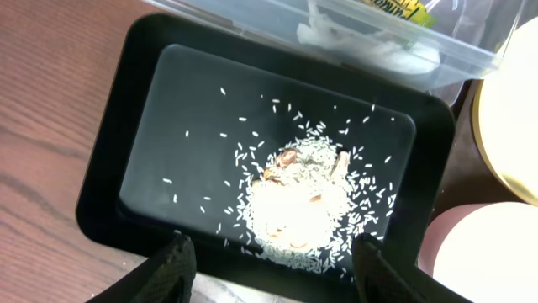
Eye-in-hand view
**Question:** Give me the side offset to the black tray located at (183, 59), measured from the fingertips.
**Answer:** From here, 0.079 m to the left.

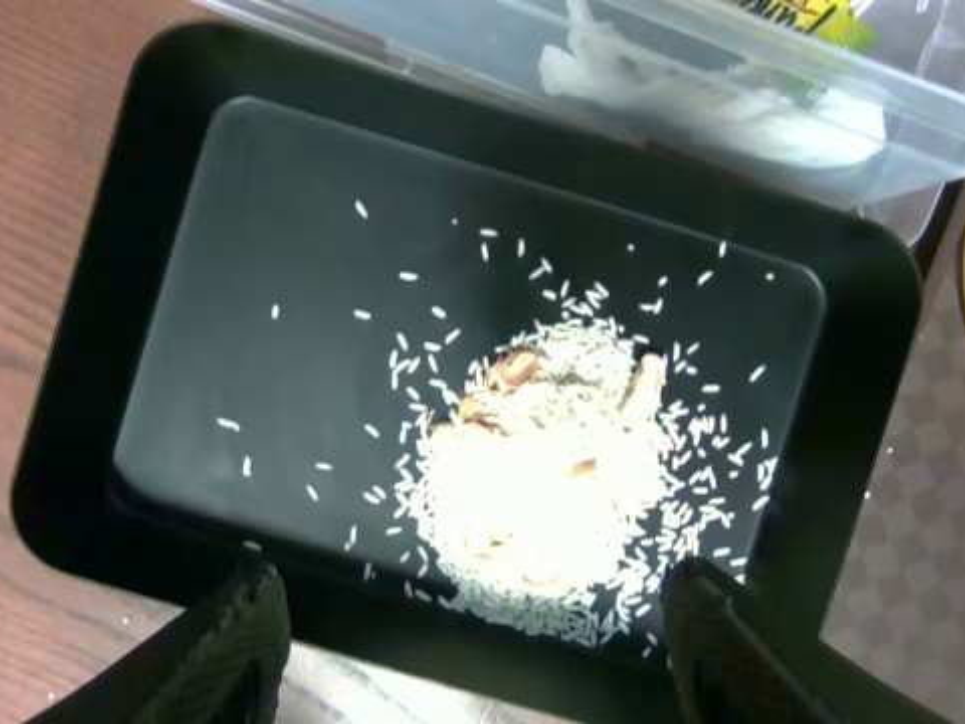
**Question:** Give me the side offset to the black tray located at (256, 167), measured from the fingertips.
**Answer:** From here, 0.080 m to the left.

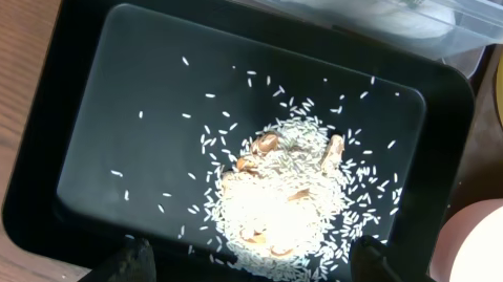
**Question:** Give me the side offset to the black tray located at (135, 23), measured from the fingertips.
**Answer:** From here, 0.082 m to the left.

